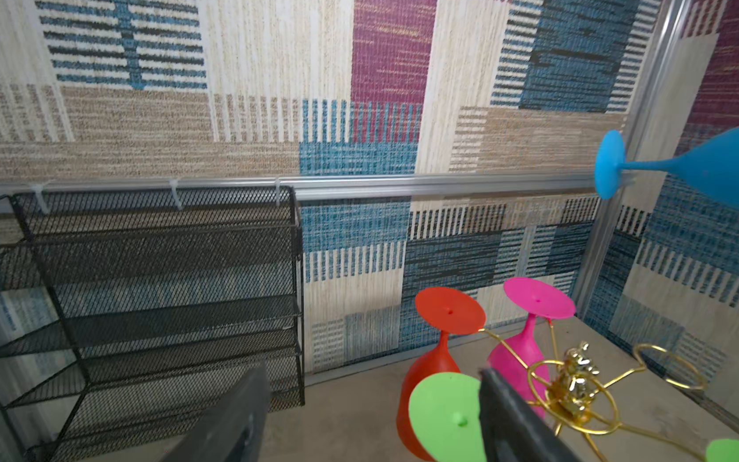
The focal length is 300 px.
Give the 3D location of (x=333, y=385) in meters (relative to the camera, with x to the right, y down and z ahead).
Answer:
(-0.072, 0.286, 0.606)

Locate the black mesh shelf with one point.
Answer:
(158, 302)

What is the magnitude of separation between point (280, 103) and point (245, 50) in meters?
0.07

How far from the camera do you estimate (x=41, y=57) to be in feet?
1.10

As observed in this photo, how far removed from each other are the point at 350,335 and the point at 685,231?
2.478 ft

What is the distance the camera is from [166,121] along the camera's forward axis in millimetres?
397

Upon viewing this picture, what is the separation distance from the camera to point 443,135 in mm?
543

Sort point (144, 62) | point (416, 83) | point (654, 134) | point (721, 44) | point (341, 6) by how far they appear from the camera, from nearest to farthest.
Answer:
1. point (144, 62)
2. point (341, 6)
3. point (416, 83)
4. point (721, 44)
5. point (654, 134)

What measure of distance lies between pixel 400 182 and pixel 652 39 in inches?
25.69

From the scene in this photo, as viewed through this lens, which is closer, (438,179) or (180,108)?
(180,108)

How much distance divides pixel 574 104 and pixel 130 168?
2.657ft

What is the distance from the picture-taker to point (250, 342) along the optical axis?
20.63 inches

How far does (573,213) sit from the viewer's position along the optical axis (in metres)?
0.75

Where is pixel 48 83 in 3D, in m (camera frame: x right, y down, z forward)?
(-0.379, -0.164, 0.346)

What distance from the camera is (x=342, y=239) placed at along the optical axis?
0.57 meters

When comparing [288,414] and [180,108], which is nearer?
[180,108]

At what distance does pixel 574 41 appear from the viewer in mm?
552

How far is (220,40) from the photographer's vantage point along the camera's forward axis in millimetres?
379
